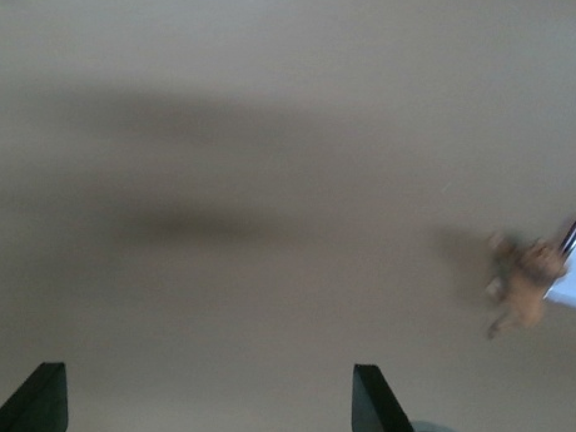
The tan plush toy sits 0.417 metres from the camera.
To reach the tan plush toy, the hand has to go right.
